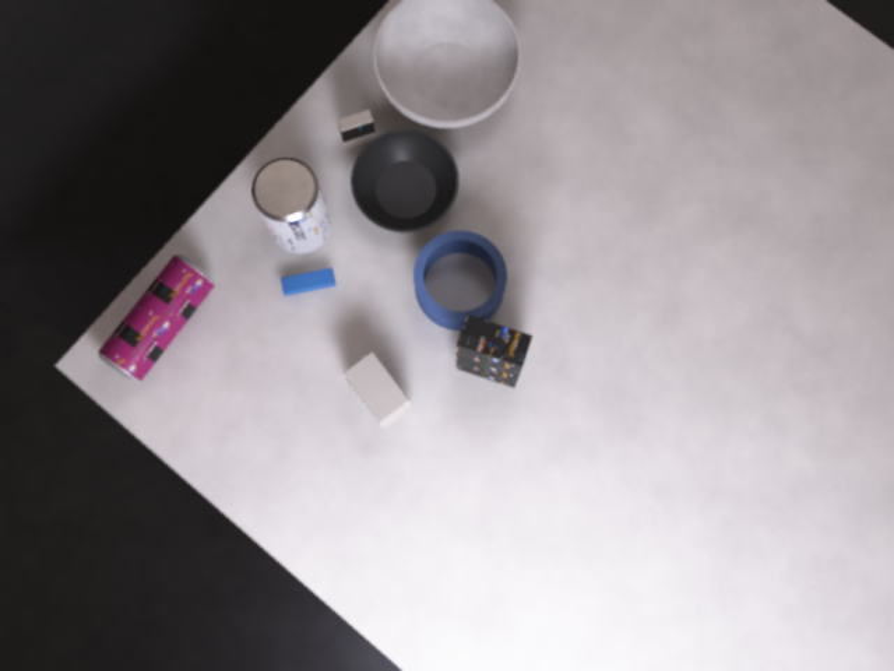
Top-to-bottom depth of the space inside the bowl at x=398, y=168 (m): 0.03 m
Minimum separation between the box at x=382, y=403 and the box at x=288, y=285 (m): 0.09 m
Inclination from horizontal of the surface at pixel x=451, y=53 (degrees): 0°
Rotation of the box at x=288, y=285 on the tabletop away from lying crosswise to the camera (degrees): 12°
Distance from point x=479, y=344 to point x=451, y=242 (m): 0.16 m
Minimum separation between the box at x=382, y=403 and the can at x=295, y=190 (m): 0.14 m
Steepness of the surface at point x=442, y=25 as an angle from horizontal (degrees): 33°
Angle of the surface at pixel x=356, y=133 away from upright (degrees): 1°
